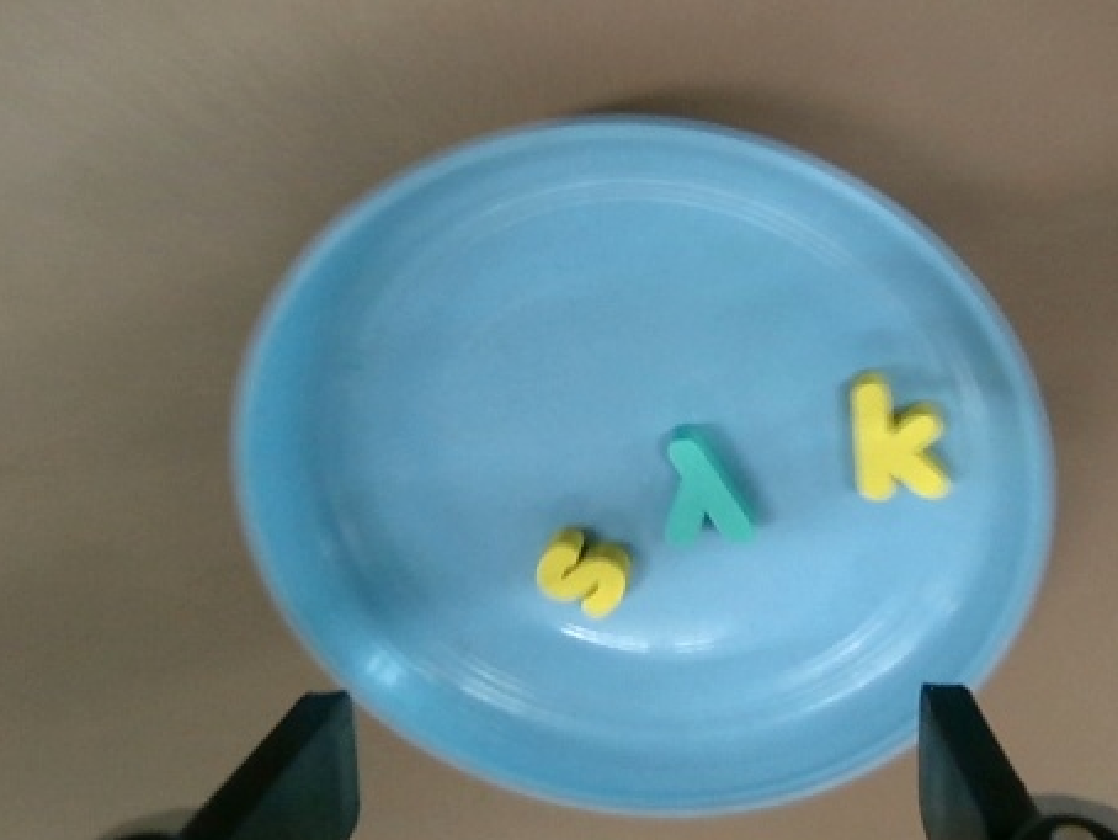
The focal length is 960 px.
Input: Would you mind estimating how wide the blue plate is in m? Digits only.
Output: 0.197
Input: How far into the scene is the blue plate, counting from the camera in m? Digits only.
Output: 0.237
